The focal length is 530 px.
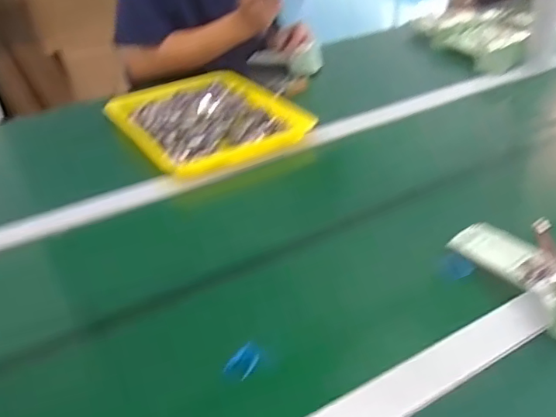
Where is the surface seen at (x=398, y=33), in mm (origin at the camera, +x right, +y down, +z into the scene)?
(266, -384, 1176)

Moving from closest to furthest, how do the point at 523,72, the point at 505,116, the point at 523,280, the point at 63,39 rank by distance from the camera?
the point at 523,280
the point at 523,72
the point at 505,116
the point at 63,39

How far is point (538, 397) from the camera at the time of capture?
51.1 cm

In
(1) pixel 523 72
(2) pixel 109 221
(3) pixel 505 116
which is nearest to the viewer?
(2) pixel 109 221

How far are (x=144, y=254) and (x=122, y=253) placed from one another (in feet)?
0.098

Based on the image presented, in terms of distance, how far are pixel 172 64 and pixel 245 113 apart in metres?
0.240

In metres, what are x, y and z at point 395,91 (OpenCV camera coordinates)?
(0.263, -0.262, 1.203)

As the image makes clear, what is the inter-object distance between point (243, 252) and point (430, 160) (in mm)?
540

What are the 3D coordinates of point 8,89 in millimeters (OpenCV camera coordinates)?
(-927, -410, 1842)

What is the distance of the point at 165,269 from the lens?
71.1cm

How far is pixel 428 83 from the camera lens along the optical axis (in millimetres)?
1203

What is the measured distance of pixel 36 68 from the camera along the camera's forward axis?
191.4 cm

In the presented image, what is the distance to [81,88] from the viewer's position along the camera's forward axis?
6.757 ft

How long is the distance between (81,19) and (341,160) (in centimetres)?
146.8

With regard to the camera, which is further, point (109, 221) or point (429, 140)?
point (429, 140)

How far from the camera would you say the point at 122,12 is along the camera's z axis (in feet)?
3.468

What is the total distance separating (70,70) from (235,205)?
152.4 centimetres

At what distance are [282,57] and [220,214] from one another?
461 millimetres

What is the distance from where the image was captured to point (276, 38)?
114.0cm

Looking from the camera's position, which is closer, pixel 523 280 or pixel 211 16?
pixel 523 280

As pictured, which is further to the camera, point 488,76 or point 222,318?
point 488,76

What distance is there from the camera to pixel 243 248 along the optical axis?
2.597ft

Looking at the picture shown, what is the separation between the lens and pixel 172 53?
1.032 meters
